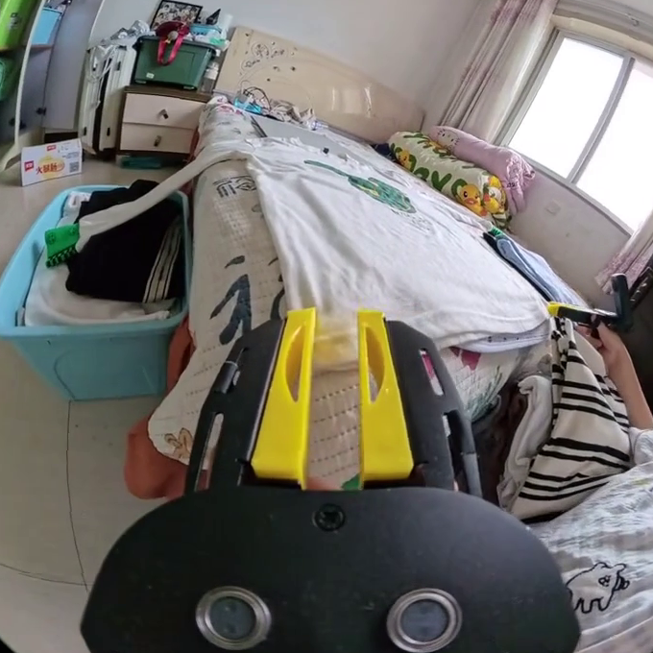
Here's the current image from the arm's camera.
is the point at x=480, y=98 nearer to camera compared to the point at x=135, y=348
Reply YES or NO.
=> NO
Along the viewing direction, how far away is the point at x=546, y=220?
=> approximately 6.9 ft
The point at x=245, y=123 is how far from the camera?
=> approximately 4.2 ft
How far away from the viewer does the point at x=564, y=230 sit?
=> approximately 6.5 ft
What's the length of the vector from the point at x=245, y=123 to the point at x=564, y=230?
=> approximately 10.0 ft
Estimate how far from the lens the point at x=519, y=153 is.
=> approximately 7.6 ft
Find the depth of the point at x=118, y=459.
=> approximately 2.0 ft
